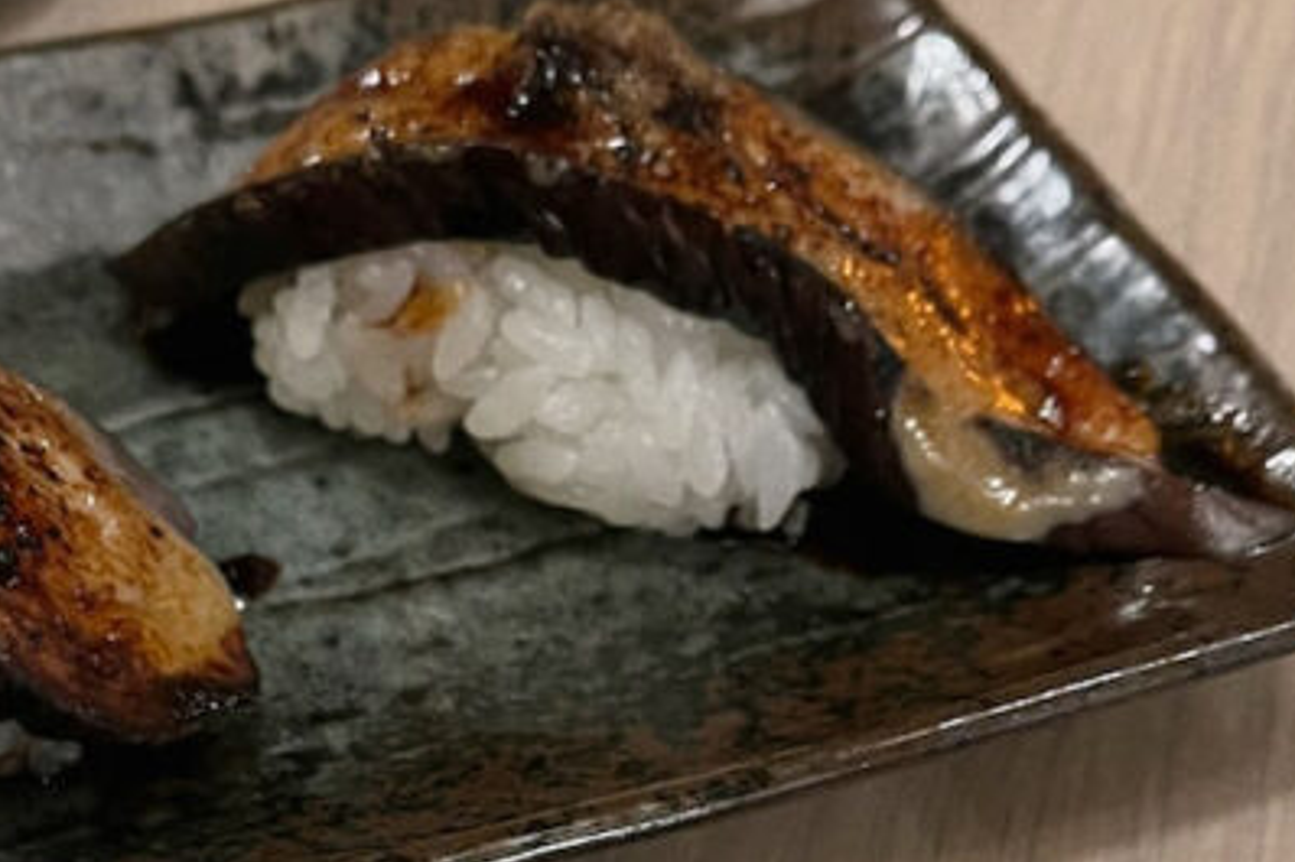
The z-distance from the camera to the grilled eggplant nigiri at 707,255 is 31.2 cm.
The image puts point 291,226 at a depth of 31.7 cm.
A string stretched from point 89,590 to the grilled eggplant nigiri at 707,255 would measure 6.4 cm.
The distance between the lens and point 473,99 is 31.8 cm.
